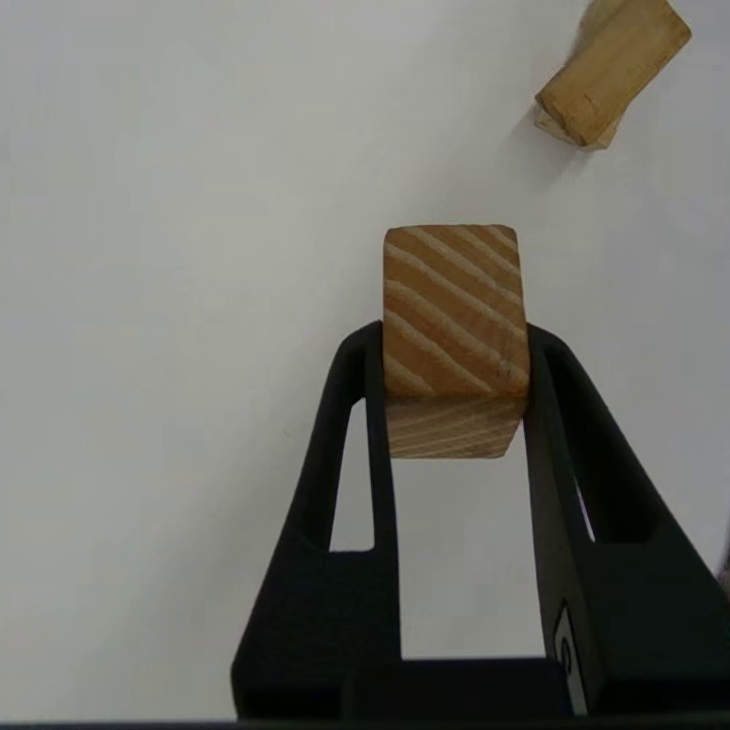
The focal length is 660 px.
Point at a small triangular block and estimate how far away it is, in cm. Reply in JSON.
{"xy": [452, 335], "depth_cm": 11.0}
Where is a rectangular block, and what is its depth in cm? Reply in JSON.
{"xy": [613, 69], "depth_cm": 27.3}
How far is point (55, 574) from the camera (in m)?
0.35
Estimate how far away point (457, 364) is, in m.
0.11
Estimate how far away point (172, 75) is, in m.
0.29
